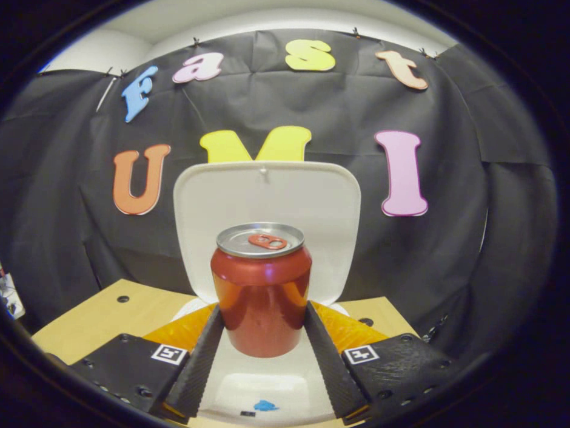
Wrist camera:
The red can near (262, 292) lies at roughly 90 millimeters from the camera.
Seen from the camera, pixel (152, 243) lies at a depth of 606 millimeters.
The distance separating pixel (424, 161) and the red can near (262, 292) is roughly 677 millimeters.
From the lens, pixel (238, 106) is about 556 millimeters away.
